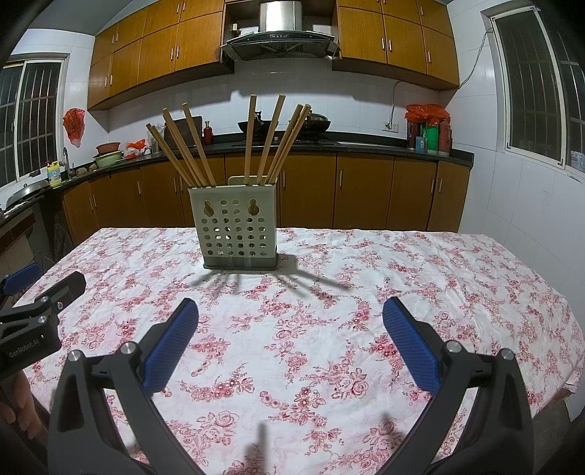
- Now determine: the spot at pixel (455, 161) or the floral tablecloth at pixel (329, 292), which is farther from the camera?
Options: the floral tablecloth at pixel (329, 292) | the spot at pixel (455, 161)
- the spot at pixel (455, 161)
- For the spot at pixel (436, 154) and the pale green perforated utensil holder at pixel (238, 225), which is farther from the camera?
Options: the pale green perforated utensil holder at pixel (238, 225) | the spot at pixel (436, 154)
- the spot at pixel (436, 154)
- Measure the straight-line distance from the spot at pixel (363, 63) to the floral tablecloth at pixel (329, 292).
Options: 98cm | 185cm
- 185cm
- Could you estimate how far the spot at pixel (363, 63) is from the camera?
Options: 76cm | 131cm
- 131cm
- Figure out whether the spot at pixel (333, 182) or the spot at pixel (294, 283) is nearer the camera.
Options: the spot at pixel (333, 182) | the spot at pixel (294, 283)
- the spot at pixel (294, 283)
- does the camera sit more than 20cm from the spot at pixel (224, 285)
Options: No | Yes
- Yes
